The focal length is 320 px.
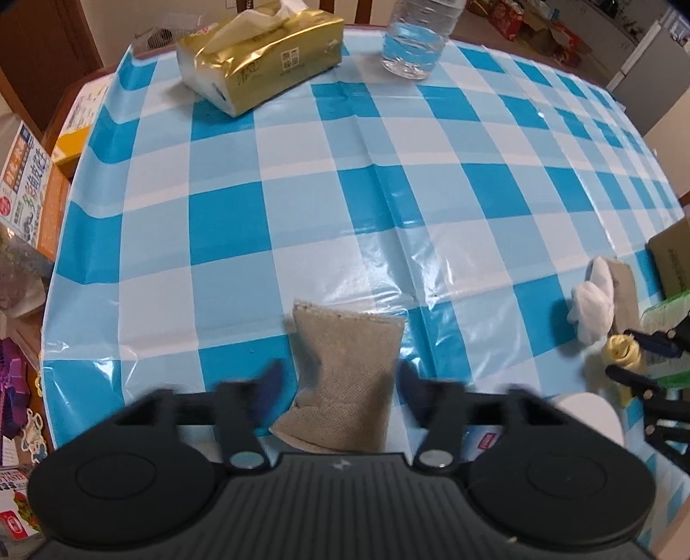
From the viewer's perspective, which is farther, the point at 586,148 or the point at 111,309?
the point at 586,148

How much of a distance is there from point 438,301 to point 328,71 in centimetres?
24.8

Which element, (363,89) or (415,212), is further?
(363,89)

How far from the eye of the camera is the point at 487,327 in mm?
203

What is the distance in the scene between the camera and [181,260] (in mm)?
192

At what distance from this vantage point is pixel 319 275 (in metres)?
0.20

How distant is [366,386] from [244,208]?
141 mm

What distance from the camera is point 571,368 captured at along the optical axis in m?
0.20

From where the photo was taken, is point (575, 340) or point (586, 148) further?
point (586, 148)

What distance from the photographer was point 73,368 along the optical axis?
137mm

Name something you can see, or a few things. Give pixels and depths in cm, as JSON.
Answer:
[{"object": "tablecloth", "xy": [301, 206], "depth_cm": 21.5}, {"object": "beige cloth", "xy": [345, 379], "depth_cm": 15.5}]

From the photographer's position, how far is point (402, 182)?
232 mm

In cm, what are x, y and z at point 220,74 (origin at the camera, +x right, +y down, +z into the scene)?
(-9.3, -16.6, 19.4)

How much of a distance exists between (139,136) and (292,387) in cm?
24.9

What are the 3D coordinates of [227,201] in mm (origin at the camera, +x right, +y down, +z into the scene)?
(-79, -61, 209)

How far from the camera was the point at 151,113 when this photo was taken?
0.23 m

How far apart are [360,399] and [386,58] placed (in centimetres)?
32.4

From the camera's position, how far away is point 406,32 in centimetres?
22.8
